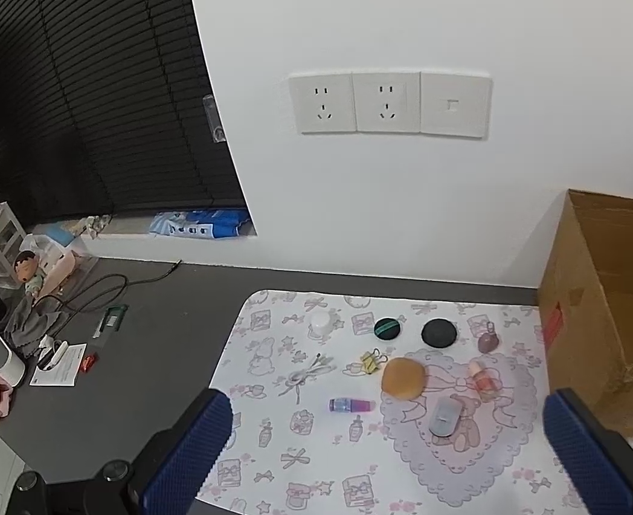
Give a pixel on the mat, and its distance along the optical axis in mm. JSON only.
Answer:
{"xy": [283, 463], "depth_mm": 447}

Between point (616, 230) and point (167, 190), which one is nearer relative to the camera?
point (616, 230)

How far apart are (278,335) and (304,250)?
0.518 ft

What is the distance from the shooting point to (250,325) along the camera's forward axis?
63.6 cm

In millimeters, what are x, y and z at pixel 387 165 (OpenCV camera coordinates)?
(95, -128, 499)

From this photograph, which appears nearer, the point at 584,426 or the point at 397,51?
the point at 584,426

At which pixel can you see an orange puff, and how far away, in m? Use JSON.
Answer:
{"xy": [404, 377], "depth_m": 0.488}

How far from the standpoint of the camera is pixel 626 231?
419mm

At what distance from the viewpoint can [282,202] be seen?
0.602 m

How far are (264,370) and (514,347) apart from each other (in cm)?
39.3

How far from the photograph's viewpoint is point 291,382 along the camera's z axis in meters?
0.537

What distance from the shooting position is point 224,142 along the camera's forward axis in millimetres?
595

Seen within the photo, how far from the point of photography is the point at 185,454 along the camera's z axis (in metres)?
0.082

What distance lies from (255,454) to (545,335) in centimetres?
46.8

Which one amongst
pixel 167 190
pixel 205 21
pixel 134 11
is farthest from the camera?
pixel 167 190

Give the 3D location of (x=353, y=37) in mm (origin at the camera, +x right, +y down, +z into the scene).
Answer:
(32, -263, 387)

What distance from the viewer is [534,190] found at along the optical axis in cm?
44.8

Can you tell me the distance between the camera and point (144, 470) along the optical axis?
7.1 centimetres

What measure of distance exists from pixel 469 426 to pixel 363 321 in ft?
0.791
